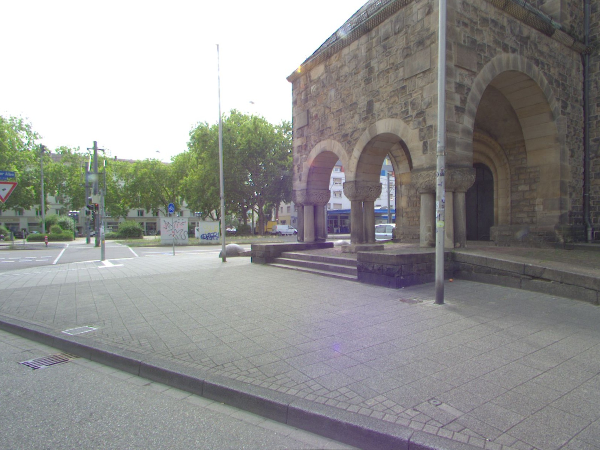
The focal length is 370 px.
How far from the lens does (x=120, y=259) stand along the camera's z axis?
18680 millimetres

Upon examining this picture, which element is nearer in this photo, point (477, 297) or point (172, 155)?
point (477, 297)

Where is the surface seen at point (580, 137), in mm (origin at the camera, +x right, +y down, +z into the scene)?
(9047, -2726, 11454)

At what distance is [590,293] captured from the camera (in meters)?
5.54

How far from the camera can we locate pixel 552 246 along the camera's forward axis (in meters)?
11.0

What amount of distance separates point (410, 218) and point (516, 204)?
15.6 feet

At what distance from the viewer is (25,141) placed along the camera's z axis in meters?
74.5

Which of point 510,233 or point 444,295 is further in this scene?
point 510,233

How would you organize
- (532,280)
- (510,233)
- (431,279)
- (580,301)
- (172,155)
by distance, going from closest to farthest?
(580,301), (532,280), (431,279), (510,233), (172,155)

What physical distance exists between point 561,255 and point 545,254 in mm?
387

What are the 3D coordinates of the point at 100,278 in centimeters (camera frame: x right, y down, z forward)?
(-562, 144, 1070)

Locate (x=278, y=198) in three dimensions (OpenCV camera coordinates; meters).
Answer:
(-3.88, -4.55, 67.45)

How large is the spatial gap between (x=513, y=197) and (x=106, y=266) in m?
15.1

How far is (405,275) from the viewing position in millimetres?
7229

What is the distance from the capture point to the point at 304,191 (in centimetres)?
1334

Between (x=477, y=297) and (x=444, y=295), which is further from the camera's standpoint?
(x=477, y=297)

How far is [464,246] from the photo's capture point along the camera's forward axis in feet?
27.8

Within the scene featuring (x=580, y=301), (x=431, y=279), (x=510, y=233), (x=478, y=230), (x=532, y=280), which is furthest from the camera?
(x=478, y=230)

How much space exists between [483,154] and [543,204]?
3031 millimetres

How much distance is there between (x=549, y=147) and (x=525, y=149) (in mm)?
779

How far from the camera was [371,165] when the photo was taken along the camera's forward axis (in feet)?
36.3

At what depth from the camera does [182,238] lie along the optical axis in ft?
98.0

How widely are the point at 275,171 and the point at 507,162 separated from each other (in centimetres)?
4578
